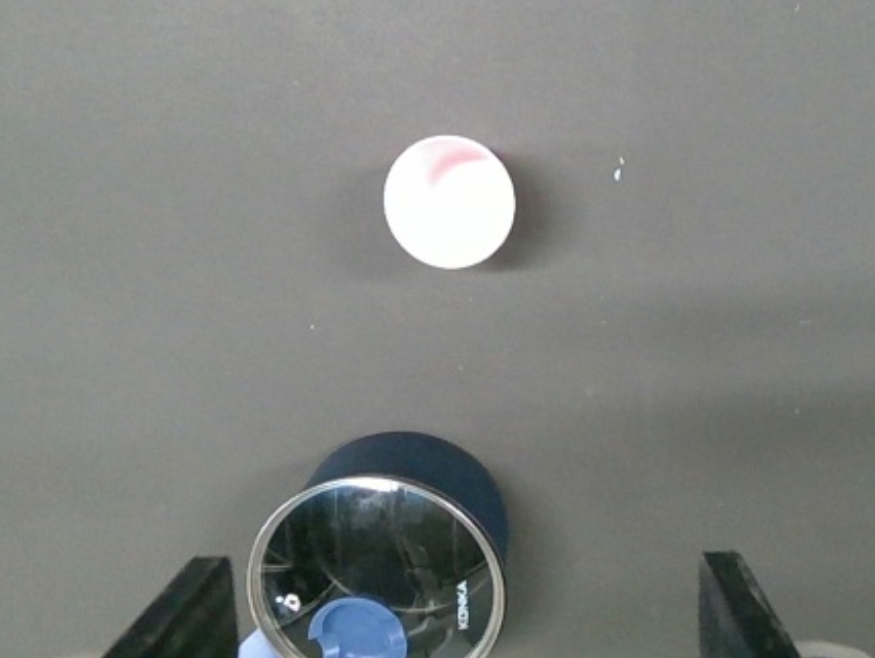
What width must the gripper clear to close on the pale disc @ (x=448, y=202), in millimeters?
75 mm
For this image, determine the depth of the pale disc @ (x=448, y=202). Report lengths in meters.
0.476 m
